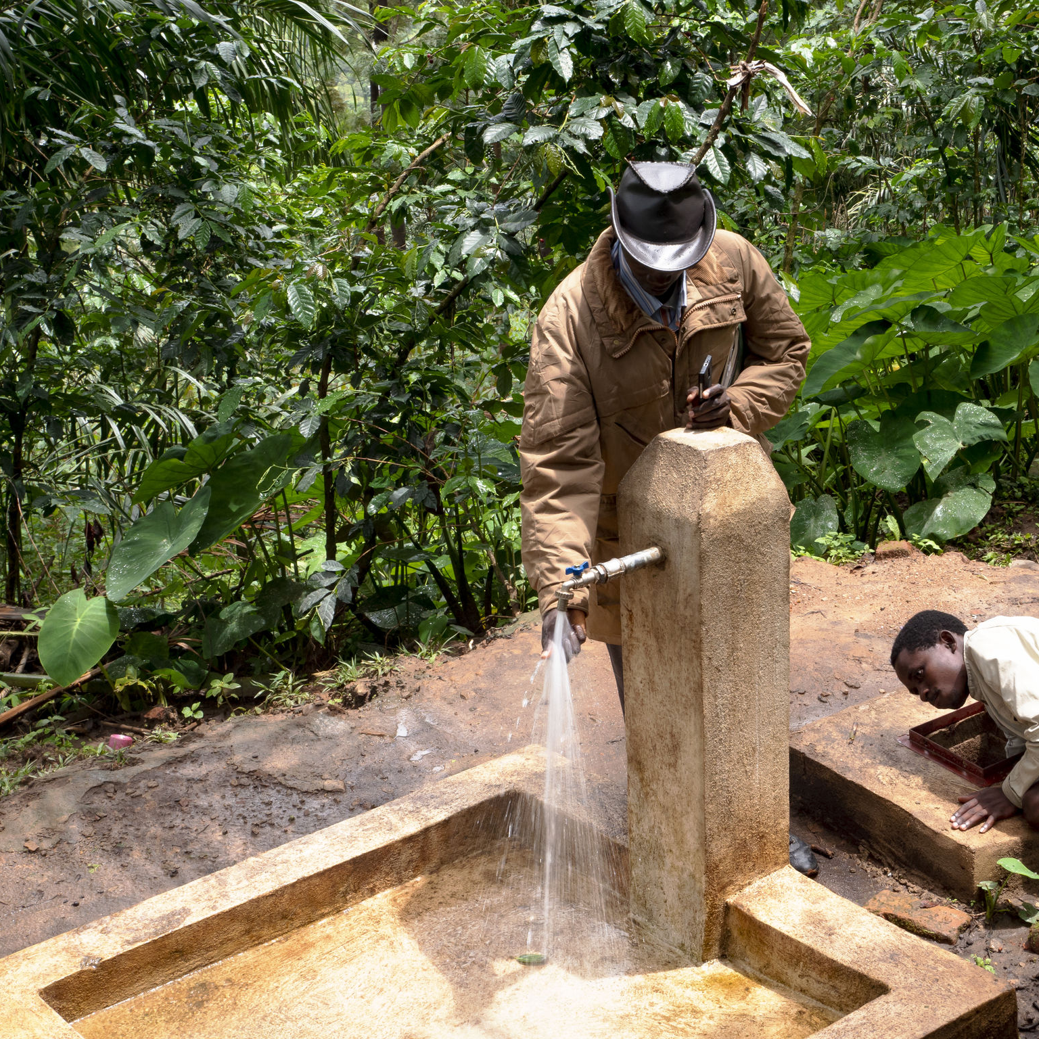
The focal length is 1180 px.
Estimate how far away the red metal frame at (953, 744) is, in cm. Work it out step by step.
Endpoints: (940, 716), (992, 785)
Actual size ≈ 24.7 cm
Size in pixels = √((992 - 940)² + (785 - 716)²) = 86 px
Depth = focal length × actual size / size in pixels = 1180 × 24.7 / 86 = 338.9 cm
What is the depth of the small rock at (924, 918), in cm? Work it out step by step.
Endpoints: (869, 900), (961, 929)
Actual size ≈ 24.3 cm
Size in pixels = √((961 - 869)² + (929 - 900)²) = 96 px
Depth = focal length × actual size / size in pixels = 1180 × 24.3 / 96 = 298.7 cm
